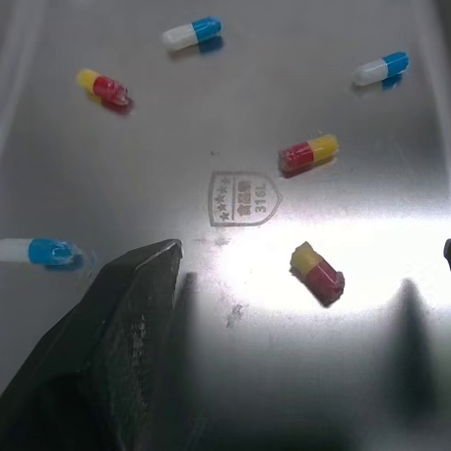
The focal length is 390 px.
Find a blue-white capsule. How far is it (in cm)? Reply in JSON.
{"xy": [198, 32], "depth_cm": 14.8}
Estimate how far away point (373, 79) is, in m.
0.146
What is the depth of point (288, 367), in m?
0.110
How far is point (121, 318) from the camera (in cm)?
6.4
